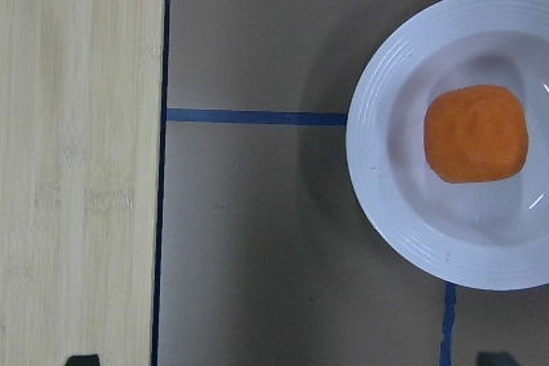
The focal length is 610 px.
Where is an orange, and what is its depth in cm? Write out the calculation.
Position in the image: (476, 134)
Endpoints: (473, 86), (478, 181)
Apparent size = sqrt((478 - 473)^2 + (181 - 86)^2) = 95 px
True size ≈ 7.0 cm
Depth = focal length * true size / apparent size = 610 * 7.0 / 95 = 44.9 cm
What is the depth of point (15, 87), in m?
0.460
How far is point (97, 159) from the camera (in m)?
0.467
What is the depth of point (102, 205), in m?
0.470
